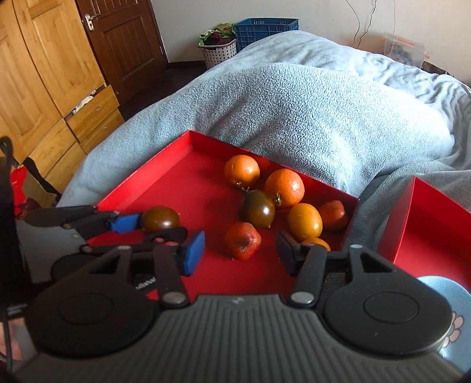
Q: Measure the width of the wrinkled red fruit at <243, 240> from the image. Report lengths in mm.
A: Roughly 32 mm
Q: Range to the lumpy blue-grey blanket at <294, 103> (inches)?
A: Roughly 9.0 in
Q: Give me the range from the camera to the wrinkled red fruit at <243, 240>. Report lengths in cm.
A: Roughly 18.4 cm
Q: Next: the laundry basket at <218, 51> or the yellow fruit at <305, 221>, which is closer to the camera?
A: The yellow fruit
